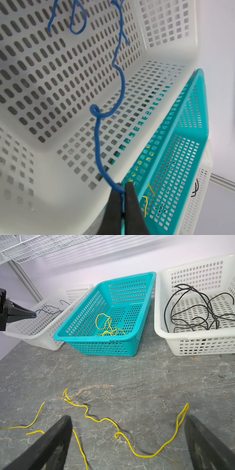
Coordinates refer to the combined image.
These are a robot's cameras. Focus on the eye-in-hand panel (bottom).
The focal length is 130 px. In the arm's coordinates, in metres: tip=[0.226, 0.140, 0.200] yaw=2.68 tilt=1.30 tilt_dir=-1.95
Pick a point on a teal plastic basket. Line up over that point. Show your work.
Teal plastic basket: pixel (92, 339)
Where the gripper would land: (160, 465)
Offset right in the image ≈ -0.107 m
Offset up in the image ≈ 0.211 m
Image right, in the arm's axes = (cos(yaw), sin(yaw)) = (cos(2.68), sin(2.68)) = (-0.895, 0.445)
Image up, in the arm's axes = (-sin(yaw), cos(yaw)) = (-0.445, -0.895)
Move = offset right × image right + offset up × image up = -0.107 × (-0.895, 0.445) + 0.211 × (-0.445, -0.895) = (0.002, -0.236) m
New position = tip + move = (0.226, 0.140) + (0.002, -0.236) = (0.228, -0.096) m
Distance to move = √(0.002² + (-0.236)²) = 0.236 m
Lined up to begin with (within 0.02 m)? 0.236 ≥ 0.02, so no
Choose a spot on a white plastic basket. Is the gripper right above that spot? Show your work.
White plastic basket: pixel (224, 333)
Where the gripper would land: (160, 465)
Offset right in the image ≈ 0.150 m
Offset up in the image ≈ 0.145 m
Image right, in the arm's axes = (cos(yaw), sin(yaw)) = (cos(2.68), sin(2.68)) = (-0.895, 0.445)
Image up, in the arm's axes = (-sin(yaw), cos(yaw)) = (-0.445, -0.895)
Move = offset right × image right + offset up × image up = 0.150 × (-0.895, 0.445) + 0.145 × (-0.445, -0.895) = (-0.199, -0.063) m
New position = tip + move = (0.226, 0.140) + (-0.199, -0.063) = (0.027, 0.077) m
Distance to move = √((-0.199)² + (-0.063)²) = 0.209 m
Lined up (within 0.02 m)? 0.209 ≥ 0.02, so no
